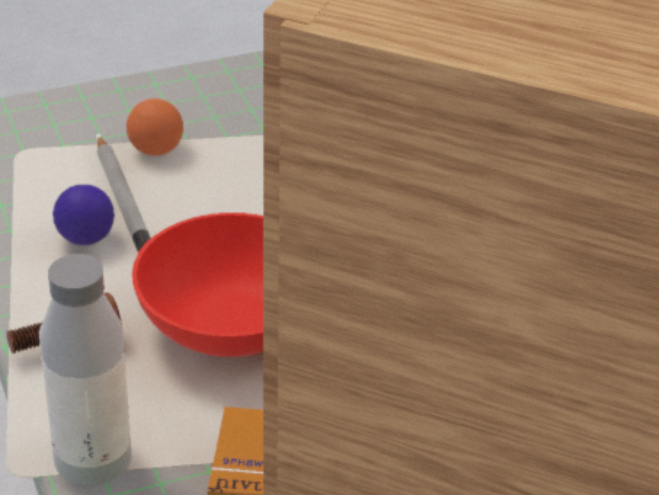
the bottle at pixel (85, 374) further than 40 cm from cam
A: No B: Yes
Answer: B
What's the distance from my viewpoint to the ball at pixel (154, 127)?
A: 59.3 cm B: 119.2 cm
Answer: B
i need the depth for the marker at pixel (122, 194)
A: 116.1 cm B: 56.2 cm
Answer: A
Compare the depth of the bowl at pixel (205, 283) and the spot at (377, 131). Which is farther?
A: the spot at (377, 131) B: the bowl at pixel (205, 283)
Answer: B
Along the viewing direction, how far away is the spot at (447, 265)?
A: 95.3 cm B: 49.3 cm
Answer: B
